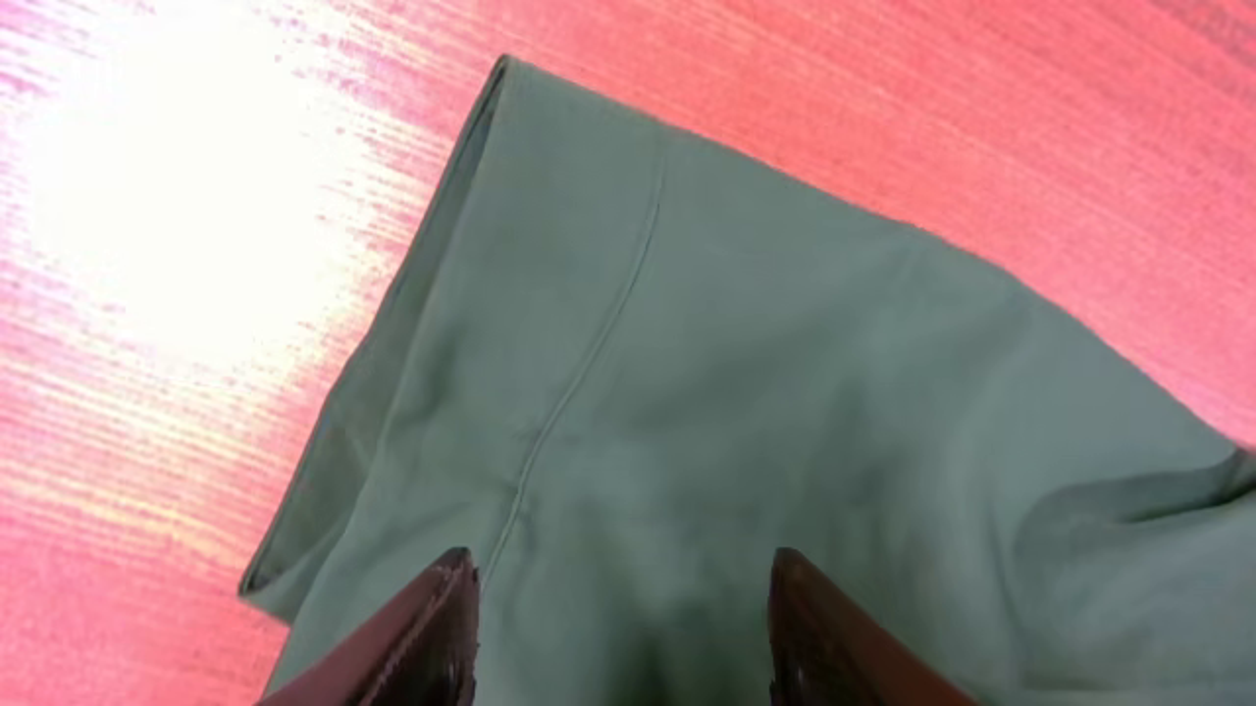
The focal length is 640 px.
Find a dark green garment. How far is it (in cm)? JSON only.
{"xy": [691, 371], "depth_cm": 18.4}
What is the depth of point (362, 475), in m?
0.168
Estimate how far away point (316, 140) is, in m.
0.168
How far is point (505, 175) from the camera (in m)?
0.176
